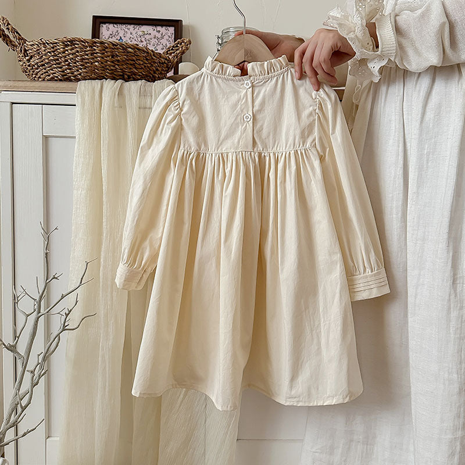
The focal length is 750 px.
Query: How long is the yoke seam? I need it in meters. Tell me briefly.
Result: Approximately 0.23 meters.
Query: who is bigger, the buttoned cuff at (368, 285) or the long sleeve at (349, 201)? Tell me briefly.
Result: The long sleeve, at its longest.
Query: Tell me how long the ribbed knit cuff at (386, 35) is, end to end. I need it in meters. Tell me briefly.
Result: Around 0.07 meters, longest side.
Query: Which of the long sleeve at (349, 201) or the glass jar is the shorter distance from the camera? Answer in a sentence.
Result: The long sleeve is closest.
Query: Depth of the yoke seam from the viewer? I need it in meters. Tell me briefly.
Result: Roughly 1.28 meters from the viewpoint.
